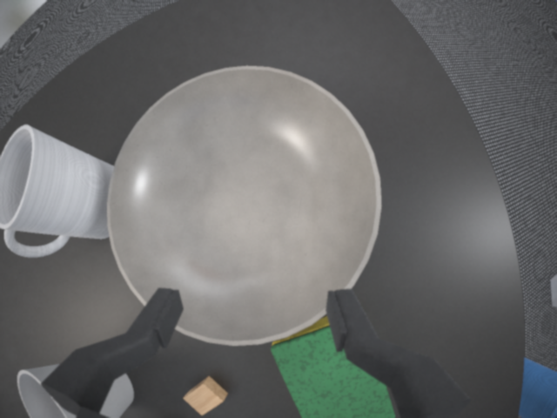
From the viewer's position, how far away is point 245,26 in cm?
22.8

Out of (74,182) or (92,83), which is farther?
(92,83)

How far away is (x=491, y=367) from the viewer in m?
0.15

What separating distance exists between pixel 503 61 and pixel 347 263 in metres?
1.78

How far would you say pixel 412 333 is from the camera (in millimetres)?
170

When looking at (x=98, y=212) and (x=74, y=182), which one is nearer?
(x=74, y=182)

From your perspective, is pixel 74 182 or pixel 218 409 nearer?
pixel 74 182

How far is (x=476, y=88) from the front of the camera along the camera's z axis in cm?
90.1

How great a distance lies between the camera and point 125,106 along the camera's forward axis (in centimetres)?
22.7

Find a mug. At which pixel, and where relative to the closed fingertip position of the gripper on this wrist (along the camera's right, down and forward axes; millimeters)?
(50,192), offset (-139, -51, 16)

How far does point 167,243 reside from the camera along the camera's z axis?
0.18m

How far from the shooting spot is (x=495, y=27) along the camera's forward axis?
94.8 centimetres

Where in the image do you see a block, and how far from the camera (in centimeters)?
(205,395), 16.3 centimeters

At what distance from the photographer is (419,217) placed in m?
0.18

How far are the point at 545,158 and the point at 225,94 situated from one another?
1.63 meters

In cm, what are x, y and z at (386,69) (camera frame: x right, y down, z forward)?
(10.5, -13.6, 20.5)

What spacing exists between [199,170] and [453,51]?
1.49 meters

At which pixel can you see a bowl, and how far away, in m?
(244, 203), 0.194 m

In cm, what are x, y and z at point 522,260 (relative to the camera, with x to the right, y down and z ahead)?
(112.6, 23.9, 76.4)

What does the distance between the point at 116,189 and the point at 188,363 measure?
156 mm

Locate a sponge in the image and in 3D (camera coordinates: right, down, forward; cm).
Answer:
[327,377], at (3.4, 11.6, 14.6)
